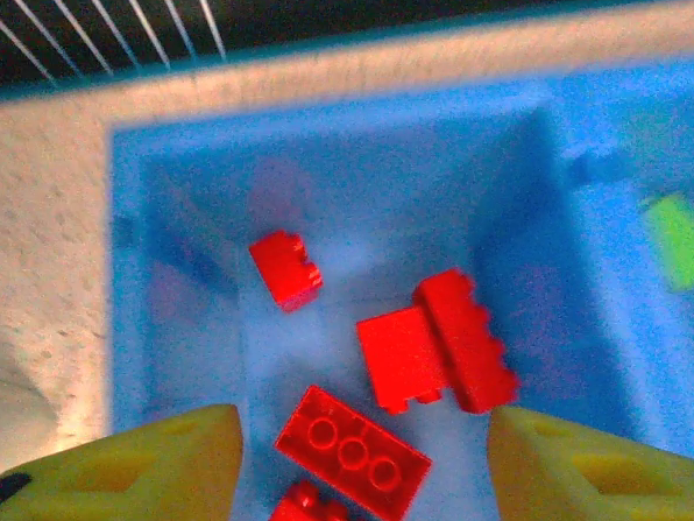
[request] Give the two-axis move, ignoring depth, that centers the gripper on the blue tray seen at x=515, y=182.
[reply] 5.9 centimeters to the right, then 2.0 centimeters up.
[request] you're the gripper. is the stray green brick seen at x=691, y=250 less than 10 centimeters from your fingertips?
[reply] No.
[request] How far ahead of your fingertips is the blue tray seen at x=515, y=182, counting only the way the gripper faces?
[reply] 10.7 centimeters.
